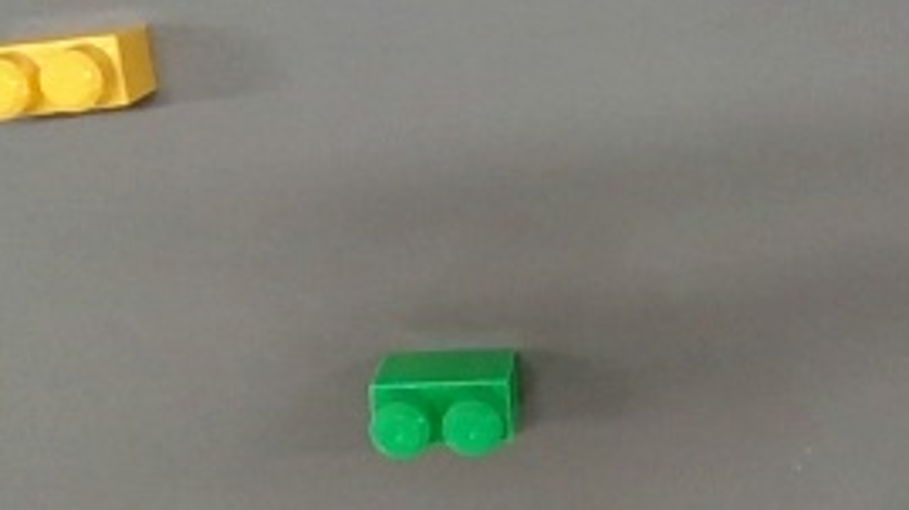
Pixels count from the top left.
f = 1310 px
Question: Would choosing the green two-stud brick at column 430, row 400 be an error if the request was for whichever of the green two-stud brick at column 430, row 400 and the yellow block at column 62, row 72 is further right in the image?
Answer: no

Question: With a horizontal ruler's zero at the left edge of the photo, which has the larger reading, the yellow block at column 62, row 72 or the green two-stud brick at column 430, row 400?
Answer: the green two-stud brick

